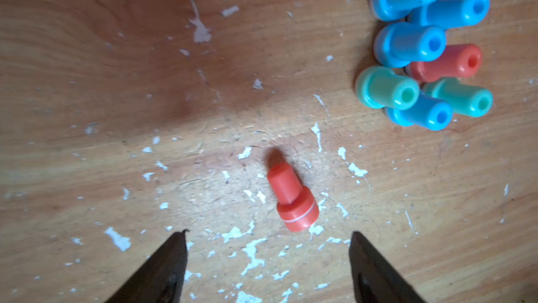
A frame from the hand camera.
Prompt: Give the two-axis move, ignoring depth, that centers the gripper on the orange cap near (460, 62).
A: left 109 mm, up 59 mm B: left 109 mm, down 59 mm C: right 109 mm, down 59 mm D: right 109 mm, up 59 mm
Response: D

Prompt: Report the distance the orange cap near (460, 62) lies ahead of the fingertips along the gripper's heading.
A: 36 mm B: 22 mm C: 60 mm D: 13 mm
Response: C

